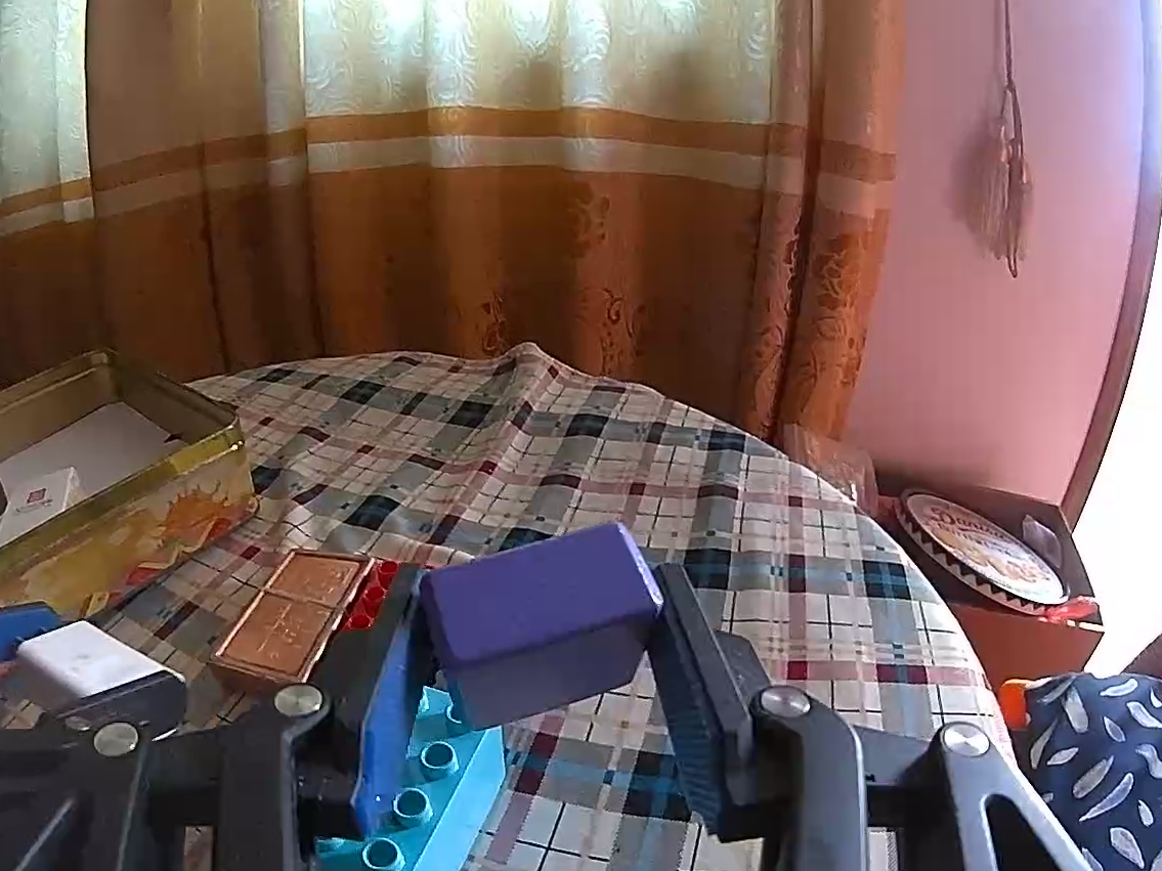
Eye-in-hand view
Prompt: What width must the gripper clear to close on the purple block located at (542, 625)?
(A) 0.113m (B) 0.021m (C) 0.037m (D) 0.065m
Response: C

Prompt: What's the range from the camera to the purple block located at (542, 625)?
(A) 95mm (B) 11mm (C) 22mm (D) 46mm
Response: A

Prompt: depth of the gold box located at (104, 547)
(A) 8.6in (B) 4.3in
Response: A

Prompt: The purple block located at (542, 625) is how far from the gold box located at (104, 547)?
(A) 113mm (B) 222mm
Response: B

